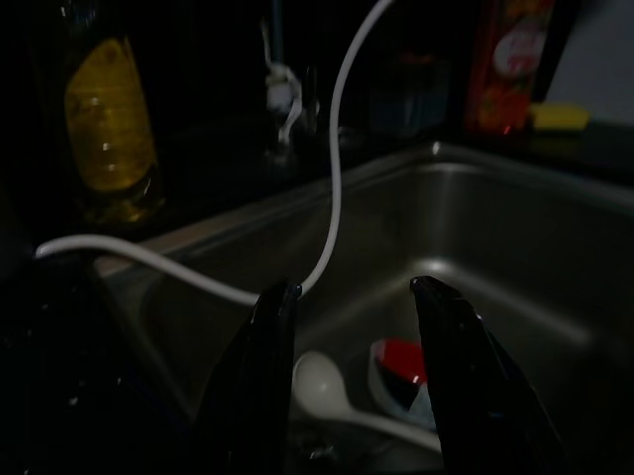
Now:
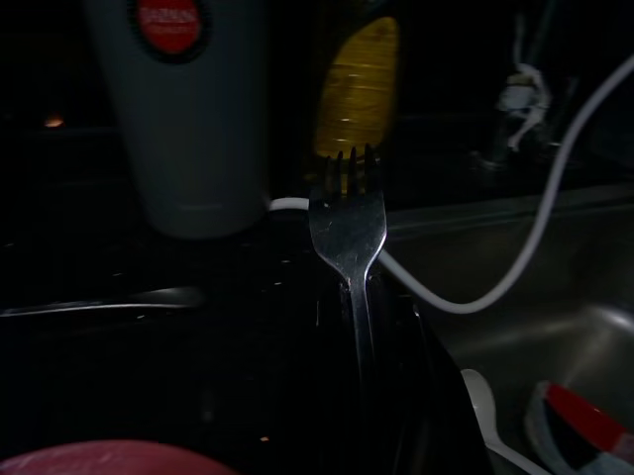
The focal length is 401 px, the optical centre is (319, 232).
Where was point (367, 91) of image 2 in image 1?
[118, 114]
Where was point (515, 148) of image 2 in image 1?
[287, 139]
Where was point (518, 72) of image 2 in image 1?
[272, 72]
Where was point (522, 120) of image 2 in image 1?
[287, 113]
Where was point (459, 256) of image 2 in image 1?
[272, 250]
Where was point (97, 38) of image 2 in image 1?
out of view
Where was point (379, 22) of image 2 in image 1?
[105, 45]
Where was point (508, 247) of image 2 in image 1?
[319, 230]
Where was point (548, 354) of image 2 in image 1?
[387, 315]
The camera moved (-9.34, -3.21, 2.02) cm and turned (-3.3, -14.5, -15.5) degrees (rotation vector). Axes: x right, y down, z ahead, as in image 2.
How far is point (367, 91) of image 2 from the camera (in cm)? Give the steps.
In image 1: (118, 114)
Lens distortion: small
With the camera's turn undone = (118, 114) rotated by (3.3, 14.5, 15.5) degrees = (267, 65)
Shift in x = 267 - 367 = -100 px
Pixels from centre = 267 - 319 = -52 px
Depth = (focal length * move right - pixels from centre * move ahead) / shift = (401 * (-9.34) - (-52) * 2.02) / (-100) = (-3745.34 - (-105.04)) / (-100) = -3640.3 / (-100) = 36.4 cm
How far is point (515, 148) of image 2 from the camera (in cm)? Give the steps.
In image 1: (287, 139)
Lens distortion: small
With the camera's turn undone = (287, 139) rotated by (3.3, 14.5, 15.5) degrees = (419, 121)
Shift in x = 419 - 515 = -96 px
Pixels from centre = 419 - 319 = 100 px
Depth = (focal length * move right - pixels from centre * move ahead) / shift = (401 * (-9.34) - 100 * 2.02) / (-96) = (-3745.34 - 202) / (-96) = -3947.34 / (-96) = 41.1 cm
